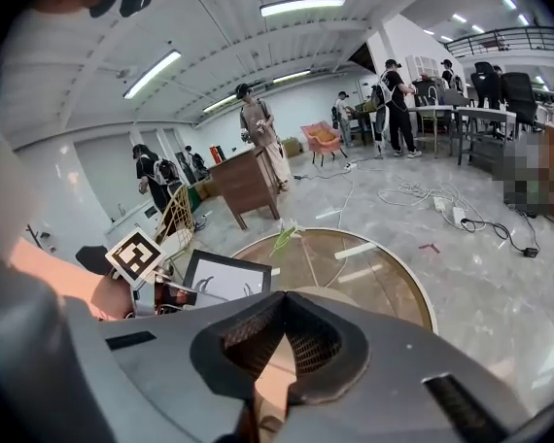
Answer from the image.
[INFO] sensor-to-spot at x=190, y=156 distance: 4.2 m
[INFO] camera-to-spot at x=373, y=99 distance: 2.4 m
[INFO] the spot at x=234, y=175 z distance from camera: 1.3 m
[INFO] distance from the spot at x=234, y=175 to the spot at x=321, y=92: 5.0 m
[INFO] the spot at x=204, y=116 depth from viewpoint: 4.6 m
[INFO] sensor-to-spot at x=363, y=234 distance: 0.9 m
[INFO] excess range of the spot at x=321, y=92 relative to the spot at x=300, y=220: 2.5 m
